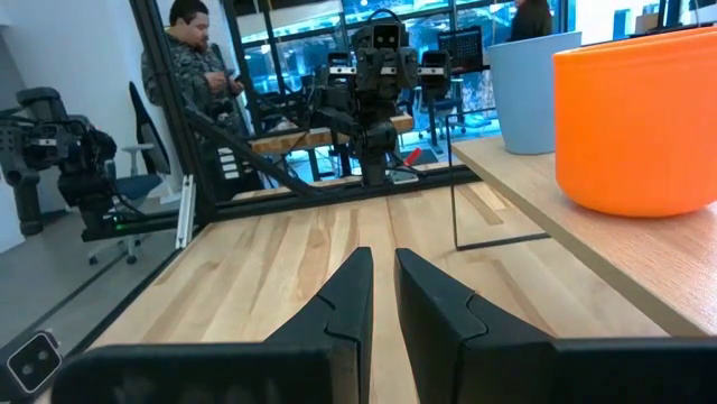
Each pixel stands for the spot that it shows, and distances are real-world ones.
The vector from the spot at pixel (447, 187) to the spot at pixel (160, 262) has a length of 55 centimetres.
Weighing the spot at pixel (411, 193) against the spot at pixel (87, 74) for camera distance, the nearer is the spot at pixel (411, 193).
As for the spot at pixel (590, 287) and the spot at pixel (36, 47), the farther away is the spot at pixel (36, 47).
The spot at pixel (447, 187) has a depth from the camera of 73 centimetres.
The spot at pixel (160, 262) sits 63 centimetres from the camera.
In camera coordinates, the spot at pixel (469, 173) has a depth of 75 centimetres.
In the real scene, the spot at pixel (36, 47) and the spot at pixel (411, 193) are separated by 420 centimetres, point to point.
